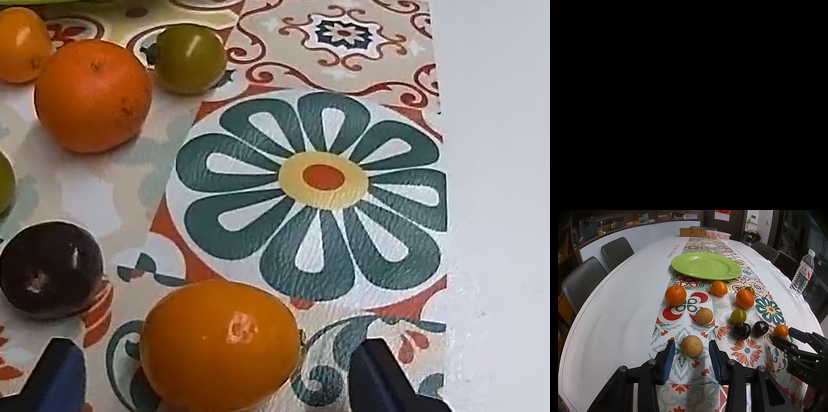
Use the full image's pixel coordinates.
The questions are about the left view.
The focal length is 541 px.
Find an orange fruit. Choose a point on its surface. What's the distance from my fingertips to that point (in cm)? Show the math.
Where the fingertips would meet: at (221, 351), depth ~ 12.9 cm
Orange fruit: at (220, 345), depth ~ 11.3 cm
Forward = object depth - fingertip depth = 11.3 - 12.9 = -1.6 cm
Right of the fingertips ~ 0.0 cm
Down from the fingertips ~ -0.6 cm
Total distance = sqrt(forward**2 + right**2 + down**2) = sqrt((-1.6)**2 + 0.0**2 + (-0.6)**2) = 1.7 cm
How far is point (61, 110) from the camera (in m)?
0.165
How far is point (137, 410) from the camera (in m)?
0.127
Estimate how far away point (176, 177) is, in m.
0.176
